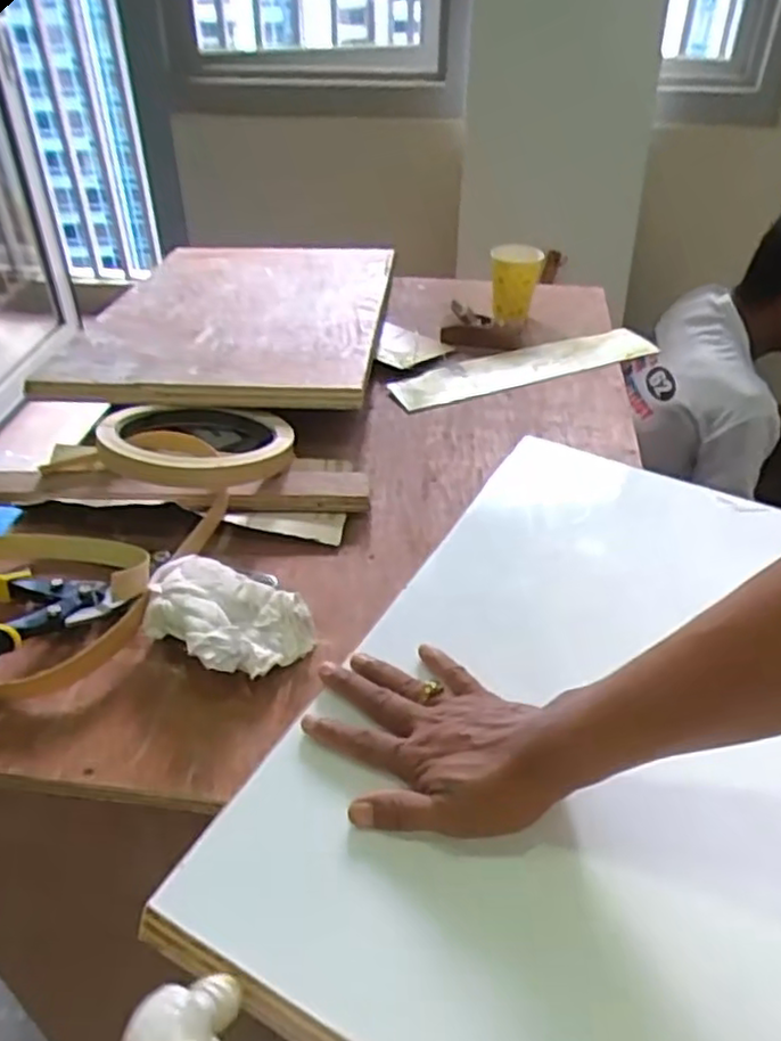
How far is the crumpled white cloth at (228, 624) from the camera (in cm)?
60.3
